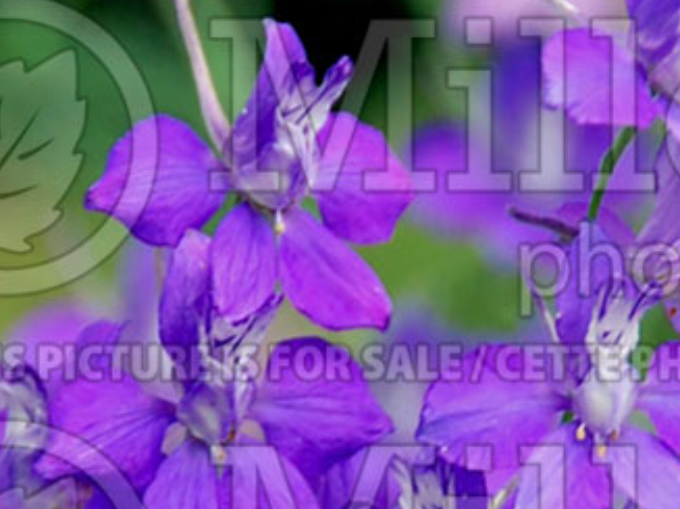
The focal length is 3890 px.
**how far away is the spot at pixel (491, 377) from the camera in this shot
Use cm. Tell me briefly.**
Estimated at 39.3 cm.

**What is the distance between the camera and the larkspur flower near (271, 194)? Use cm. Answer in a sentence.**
It's roughly 39.9 cm from the lens.

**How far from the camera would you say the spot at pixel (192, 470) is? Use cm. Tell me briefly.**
Approximately 39.2 cm.

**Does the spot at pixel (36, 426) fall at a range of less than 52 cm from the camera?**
yes

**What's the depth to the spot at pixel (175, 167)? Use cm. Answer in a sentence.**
The camera is 39.6 cm from the spot at pixel (175, 167).

